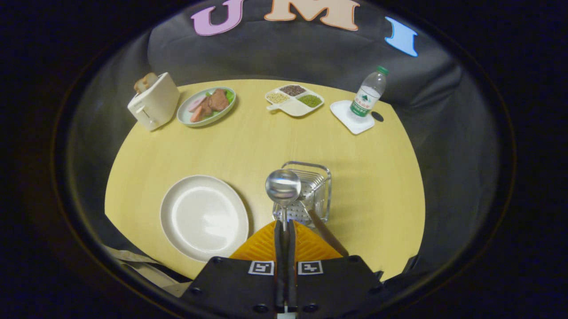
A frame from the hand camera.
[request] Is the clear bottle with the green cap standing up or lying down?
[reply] The bottle is standing upright.
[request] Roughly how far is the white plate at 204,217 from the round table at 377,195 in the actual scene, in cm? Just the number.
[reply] 40.0
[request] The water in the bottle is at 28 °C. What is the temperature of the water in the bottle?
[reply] The water in the bottle is at 28 °C.
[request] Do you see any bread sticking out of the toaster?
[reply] Yes, there is.
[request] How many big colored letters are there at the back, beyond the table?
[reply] Three letters.
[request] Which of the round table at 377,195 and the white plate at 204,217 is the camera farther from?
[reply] round table
